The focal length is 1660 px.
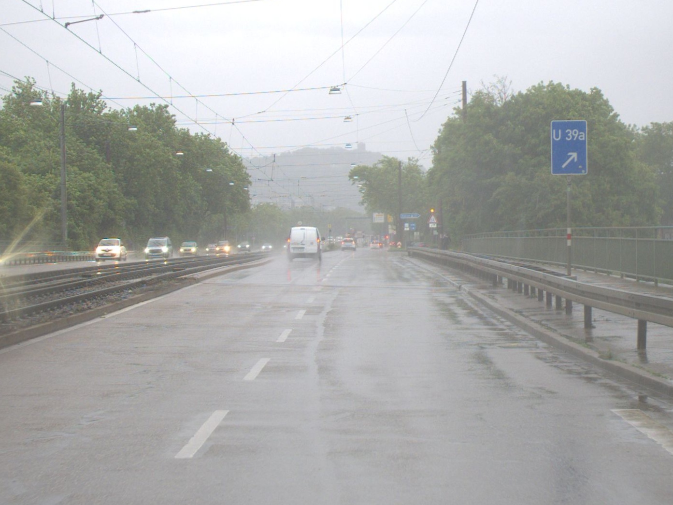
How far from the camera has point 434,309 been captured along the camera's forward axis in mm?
27749

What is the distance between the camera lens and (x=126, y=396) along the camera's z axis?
15.4 meters

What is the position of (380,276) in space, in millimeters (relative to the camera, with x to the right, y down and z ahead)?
(744, 405, 27859)

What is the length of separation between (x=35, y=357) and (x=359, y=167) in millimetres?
9396

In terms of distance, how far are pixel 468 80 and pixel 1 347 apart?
10.3m

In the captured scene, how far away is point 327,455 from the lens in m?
11.1

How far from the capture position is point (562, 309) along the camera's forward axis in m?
27.5

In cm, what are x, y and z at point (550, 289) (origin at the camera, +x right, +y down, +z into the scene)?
(427, 73, 3303)

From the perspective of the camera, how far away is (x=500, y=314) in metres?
27.6

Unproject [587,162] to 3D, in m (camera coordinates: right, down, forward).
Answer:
(4.18, -1.49, 27.46)

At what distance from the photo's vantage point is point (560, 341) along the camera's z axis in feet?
90.5

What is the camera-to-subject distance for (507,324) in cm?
2769

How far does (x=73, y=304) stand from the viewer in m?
30.6

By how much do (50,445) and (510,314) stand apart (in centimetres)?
1672

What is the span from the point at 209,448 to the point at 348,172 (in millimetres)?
16427

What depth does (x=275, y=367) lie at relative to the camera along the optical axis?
18400mm
